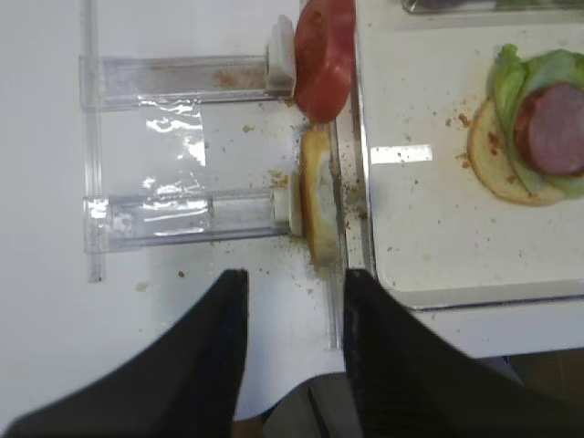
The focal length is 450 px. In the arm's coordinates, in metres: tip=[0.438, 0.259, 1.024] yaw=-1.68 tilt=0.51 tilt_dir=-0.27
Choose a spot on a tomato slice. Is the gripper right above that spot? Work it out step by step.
Tomato slice: at (326, 55)
Where the gripper would land: (267, 271)
Offset right in the image ≈ 0.036 m
Offset up in the image ≈ 0.139 m
Image right, in the arm's axes = (cos(yaw), sin(yaw)) = (cos(-1.68), sin(-1.68)) = (-0.109, -0.994)
Image up, in the arm's axes = (-sin(yaw), cos(yaw)) = (0.994, -0.109)
Move = offset right × image right + offset up × image up = 0.036 × (-0.109, -0.994) + 0.139 × (0.994, -0.109) = (0.134, -0.051) m
Target = tip + move = (0.438, 0.259) + (0.134, -0.051) = (0.572, 0.208) m
Distance to move = √(0.134² + (-0.051)²) = 0.143 m
Lined up (within 0.02 m)? 0.143 ≥ 0.02, so no
